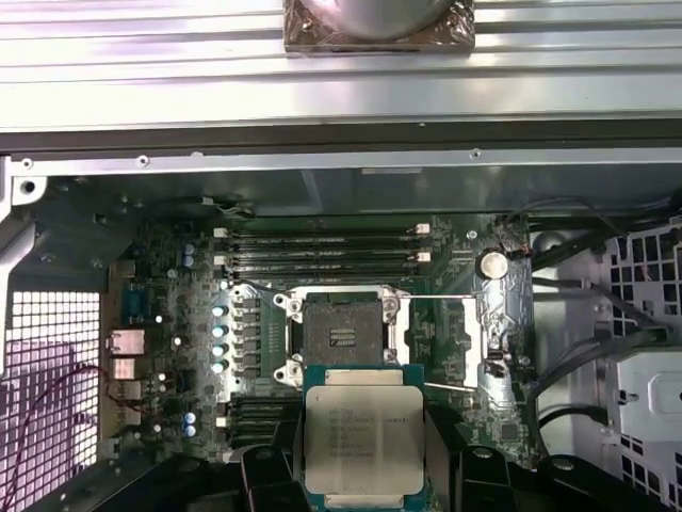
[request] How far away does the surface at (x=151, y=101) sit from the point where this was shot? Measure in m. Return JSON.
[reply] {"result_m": 0.354}
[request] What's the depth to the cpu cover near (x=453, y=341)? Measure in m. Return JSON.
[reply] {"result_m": 0.314}
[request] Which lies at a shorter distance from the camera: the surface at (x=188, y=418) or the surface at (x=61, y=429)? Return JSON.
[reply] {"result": "surface at (x=61, y=429)"}
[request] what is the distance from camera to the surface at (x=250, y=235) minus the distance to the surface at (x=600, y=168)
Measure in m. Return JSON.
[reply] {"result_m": 0.141}
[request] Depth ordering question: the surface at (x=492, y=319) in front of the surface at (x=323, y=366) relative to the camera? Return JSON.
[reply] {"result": false}
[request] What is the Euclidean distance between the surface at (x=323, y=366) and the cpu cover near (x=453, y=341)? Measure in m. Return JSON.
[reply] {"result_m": 0.182}
